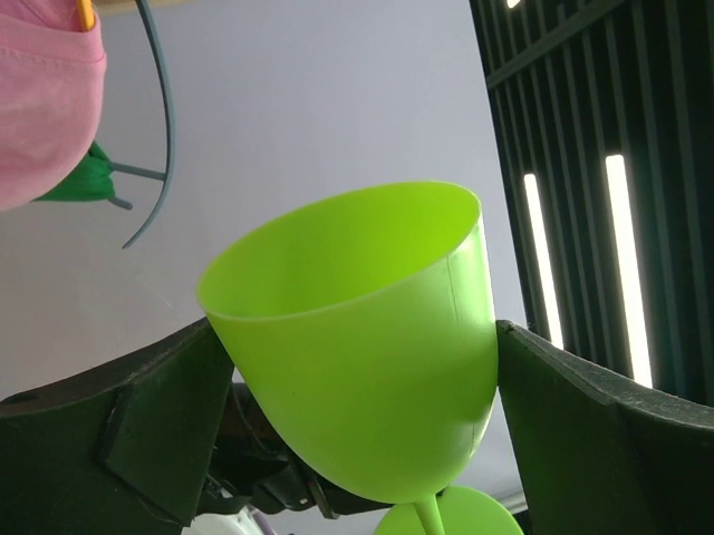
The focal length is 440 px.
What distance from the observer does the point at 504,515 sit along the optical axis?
0.204 meters

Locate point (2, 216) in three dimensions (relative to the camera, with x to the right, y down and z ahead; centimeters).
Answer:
(-54.5, -8.3, 64.9)

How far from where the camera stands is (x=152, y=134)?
2.188ft

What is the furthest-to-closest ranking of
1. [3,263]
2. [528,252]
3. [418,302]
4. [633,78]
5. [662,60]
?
1. [528,252]
2. [633,78]
3. [662,60]
4. [3,263]
5. [418,302]

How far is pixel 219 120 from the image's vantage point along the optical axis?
0.680m

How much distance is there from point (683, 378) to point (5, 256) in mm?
2523

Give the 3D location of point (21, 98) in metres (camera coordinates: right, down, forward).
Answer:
(-0.199, -0.101, 0.251)

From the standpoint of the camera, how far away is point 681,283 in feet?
6.232

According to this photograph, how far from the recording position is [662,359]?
2.121 meters

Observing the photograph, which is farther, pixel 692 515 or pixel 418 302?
pixel 418 302

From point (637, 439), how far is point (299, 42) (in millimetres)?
740

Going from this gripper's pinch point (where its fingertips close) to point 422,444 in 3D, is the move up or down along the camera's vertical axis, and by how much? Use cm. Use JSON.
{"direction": "down", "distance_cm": 2.7}

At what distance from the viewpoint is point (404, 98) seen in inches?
28.43

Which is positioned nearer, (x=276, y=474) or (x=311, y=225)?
(x=311, y=225)

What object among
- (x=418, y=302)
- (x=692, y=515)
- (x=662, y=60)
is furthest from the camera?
(x=662, y=60)

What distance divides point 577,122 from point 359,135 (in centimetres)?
194.4

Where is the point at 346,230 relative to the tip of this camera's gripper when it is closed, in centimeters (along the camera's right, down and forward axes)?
(-0.6, -3.4, 1.0)

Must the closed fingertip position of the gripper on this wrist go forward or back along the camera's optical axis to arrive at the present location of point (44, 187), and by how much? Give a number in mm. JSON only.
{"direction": "forward", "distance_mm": 143}

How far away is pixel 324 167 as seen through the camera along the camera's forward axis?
71.8cm

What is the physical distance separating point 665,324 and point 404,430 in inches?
96.49

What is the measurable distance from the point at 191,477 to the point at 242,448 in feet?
0.740

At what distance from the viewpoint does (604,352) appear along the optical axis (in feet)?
8.189

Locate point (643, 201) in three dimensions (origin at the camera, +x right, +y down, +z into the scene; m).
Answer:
(1.285, -0.324, 1.985)

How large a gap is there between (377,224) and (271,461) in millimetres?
262

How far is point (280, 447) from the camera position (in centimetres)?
30.2

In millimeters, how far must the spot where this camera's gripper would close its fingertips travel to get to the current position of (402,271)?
25

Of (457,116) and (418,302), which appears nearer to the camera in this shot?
(418,302)
